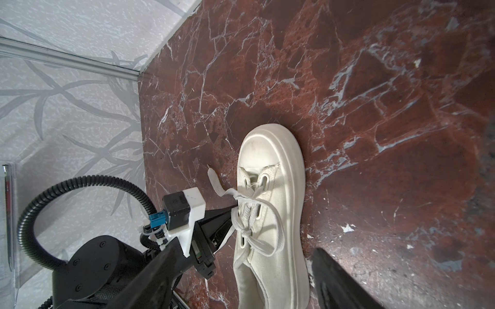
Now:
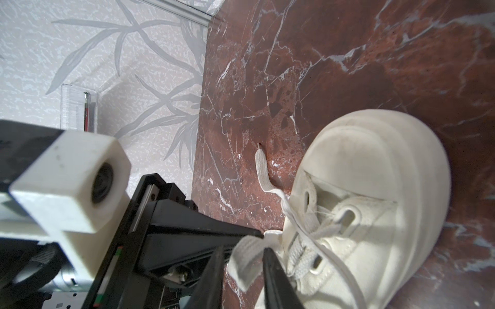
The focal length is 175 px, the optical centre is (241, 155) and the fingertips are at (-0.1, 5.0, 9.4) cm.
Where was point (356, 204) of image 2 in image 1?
[266, 171]
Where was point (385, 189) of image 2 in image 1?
[274, 159]
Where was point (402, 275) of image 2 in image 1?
[294, 197]
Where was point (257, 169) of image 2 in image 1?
[212, 183]
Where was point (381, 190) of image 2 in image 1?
[272, 160]
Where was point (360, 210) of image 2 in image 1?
[268, 174]
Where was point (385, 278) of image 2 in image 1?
[287, 202]
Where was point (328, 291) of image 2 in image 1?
[267, 223]
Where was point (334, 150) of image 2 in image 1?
[250, 149]
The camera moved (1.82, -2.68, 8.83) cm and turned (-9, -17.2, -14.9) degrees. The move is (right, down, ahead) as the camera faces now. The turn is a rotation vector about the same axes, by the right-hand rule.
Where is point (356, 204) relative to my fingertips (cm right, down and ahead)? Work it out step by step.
Same point in image 1: (266, 171)
Lens distortion: small
Without the rotation = (266, 171) rotated by (9, 17.2, 14.9) degrees = (321, 157)
Parallax in y = 157 − 204 = -47 px
Pixels from centre = 157 − 155 = 2 px
Depth = (focal length × move down − pixels from centre × move ahead) ÷ parallax = (175 × (-2.68) − 2 × 8.83) ÷ (-47) = (-469 − 17.66) ÷ (-47) = -486.66 ÷ (-47) = 10.4 cm
Right of the camera ≈ 6.9 cm
Down from the camera ≈ 2.7 cm
Offset = (right, down, depth) − fingertips = (6.9, 2.7, 10.4) − (-0.1, 5.0, 9.4) = (7.0, -2.3, 1.0) cm
Would the fingertips close on that exact spot? no
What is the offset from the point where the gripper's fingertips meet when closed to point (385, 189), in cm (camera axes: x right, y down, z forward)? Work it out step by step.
Same point in image 1: (274, 159)
Lens distortion: small
Without the rotation = (274, 159) rotated by (9, 17.2, 14.9) degrees = (335, 147)
Parallax in x = 335 − 385 = -50 px
Pixels from centre = 335 − 241 = 94 px
Depth = (focal length × move right − pixels from centre × move ahead) ÷ parallax = (175 × 1.82 − 94 × 8.83) ÷ (-50) = (318.5 − 830.02) ÷ (-50) = -511.52 ÷ (-50) = 10.2 cm
Right of the camera = (x − centre x) × depth ÷ focal length = (385 − 241) × 10.2 ÷ 175 = 8.4 cm
Down from the camera = (y − centre y) × depth ÷ focal length = (189 − 155) × 10.2 ÷ 175 = 2.0 cm
Offset = (right, down, depth) − fingertips = (8.4, 2.0, 10.2) − (-0.1, 5.0, 9.4) = (8.5, -3.0, 0.8) cm
Would the fingertips close on that exact spot? no
